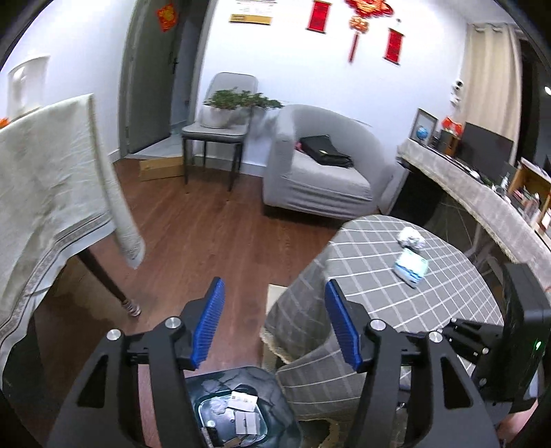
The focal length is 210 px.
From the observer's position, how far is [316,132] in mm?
1396

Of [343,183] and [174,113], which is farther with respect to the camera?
[174,113]

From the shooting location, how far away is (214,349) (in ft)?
2.00

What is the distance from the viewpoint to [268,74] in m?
1.27

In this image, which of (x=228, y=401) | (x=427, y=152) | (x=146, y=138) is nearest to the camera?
(x=228, y=401)

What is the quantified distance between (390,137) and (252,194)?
125.0cm

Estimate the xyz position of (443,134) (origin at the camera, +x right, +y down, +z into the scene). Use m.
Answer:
(1.454, -0.801, 1.245)

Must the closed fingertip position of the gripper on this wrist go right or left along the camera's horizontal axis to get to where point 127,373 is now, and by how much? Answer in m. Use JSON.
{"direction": "left", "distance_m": 0.058}

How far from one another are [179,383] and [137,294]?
850 millimetres

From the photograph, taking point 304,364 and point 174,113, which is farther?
point 174,113

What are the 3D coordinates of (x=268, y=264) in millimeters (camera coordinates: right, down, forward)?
(-26, 171, 984)

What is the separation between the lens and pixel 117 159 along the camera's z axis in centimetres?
163.2

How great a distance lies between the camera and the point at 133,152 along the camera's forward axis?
1.81 meters

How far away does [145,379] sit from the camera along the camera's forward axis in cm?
45.1

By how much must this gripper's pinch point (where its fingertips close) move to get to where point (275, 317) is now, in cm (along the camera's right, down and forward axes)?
(0.4, 15.7, 29.4)

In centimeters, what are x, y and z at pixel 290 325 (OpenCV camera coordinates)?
(2.9, 17.7, 35.6)

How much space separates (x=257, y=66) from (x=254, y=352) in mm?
1733

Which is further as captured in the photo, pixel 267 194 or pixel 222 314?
pixel 267 194

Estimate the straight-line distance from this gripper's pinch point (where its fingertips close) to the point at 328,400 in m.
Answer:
0.21

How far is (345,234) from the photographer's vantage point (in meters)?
0.36

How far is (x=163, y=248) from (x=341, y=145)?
1.30 metres

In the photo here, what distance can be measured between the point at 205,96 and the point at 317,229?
4.129ft

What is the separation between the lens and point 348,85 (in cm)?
126.7

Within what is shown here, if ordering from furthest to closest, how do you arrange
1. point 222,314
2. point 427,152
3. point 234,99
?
point 427,152
point 234,99
point 222,314

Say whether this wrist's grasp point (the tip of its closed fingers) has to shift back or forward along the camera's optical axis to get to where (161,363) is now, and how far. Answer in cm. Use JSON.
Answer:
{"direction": "back", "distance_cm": 7.3}

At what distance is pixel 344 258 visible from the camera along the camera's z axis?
310mm

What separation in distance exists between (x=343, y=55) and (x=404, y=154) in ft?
3.09
